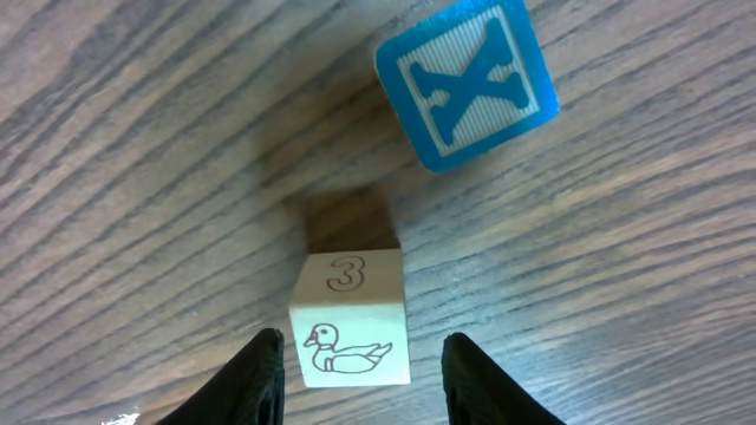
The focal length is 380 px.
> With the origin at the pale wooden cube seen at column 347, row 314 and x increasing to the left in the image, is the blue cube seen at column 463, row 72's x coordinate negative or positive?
negative
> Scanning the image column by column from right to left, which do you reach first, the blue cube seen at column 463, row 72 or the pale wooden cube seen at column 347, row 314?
the blue cube
